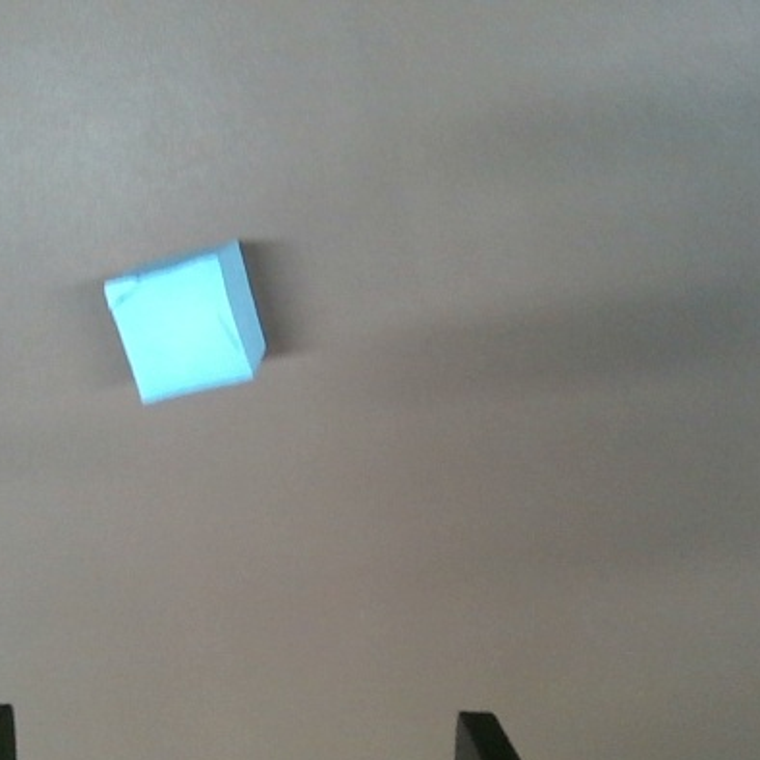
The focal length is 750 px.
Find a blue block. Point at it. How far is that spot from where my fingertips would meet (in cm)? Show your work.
Where the fingertips would meet: pixel (236, 753), depth ~ 16.4 cm
Blue block: pixel (186, 313), depth ~ 36.0 cm
Forward = object depth - fingertip depth = 36.0 - 16.4 = 19.6 cm
Right of the fingertips ~ -3.7 cm
Down from the fingertips ~ -13.8 cm
Total distance = sqrt(forward**2 + right**2 + down**2) = sqrt(19.6**2 + (-3.7)**2 + (-13.8)**2) = 24.3 cm
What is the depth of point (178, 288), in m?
0.36
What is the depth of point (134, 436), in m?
0.46
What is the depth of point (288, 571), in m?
0.48
